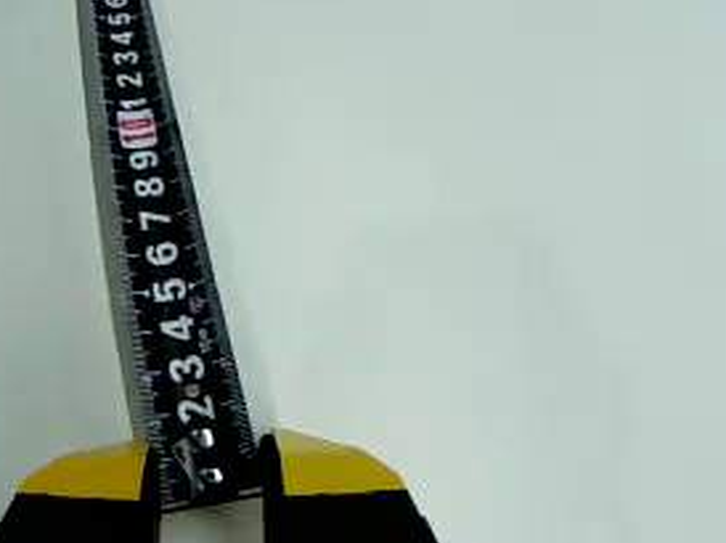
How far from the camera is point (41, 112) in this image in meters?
0.157

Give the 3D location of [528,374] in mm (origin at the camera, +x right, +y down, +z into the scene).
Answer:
(49, 31, 158)

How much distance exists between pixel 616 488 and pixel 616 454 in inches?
0.42

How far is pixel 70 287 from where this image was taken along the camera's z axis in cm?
13.9

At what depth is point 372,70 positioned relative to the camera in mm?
189

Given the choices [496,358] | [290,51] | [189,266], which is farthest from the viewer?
[290,51]

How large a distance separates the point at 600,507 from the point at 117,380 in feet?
0.468

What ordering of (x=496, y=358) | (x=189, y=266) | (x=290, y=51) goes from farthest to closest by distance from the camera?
(x=290, y=51) → (x=496, y=358) → (x=189, y=266)

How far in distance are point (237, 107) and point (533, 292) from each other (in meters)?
0.111

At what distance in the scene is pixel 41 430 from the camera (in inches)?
4.89

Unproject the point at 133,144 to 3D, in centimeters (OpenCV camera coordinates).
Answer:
(-6.6, -3.6, 14.9)

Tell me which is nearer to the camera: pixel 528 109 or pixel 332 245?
pixel 332 245

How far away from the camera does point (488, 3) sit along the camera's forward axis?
8.53 inches

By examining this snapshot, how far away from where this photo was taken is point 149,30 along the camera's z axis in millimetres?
168

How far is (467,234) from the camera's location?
0.562 ft

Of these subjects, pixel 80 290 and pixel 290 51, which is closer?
pixel 80 290

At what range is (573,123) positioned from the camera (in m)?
0.199

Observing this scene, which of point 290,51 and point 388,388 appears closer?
point 388,388

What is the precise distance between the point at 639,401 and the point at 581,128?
99 mm

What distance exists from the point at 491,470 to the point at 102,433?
0.337ft

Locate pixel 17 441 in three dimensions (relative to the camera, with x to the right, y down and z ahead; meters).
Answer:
(-0.085, 0.048, 0.121)

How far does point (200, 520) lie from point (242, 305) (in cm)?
5.8

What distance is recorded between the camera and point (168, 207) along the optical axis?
0.142m
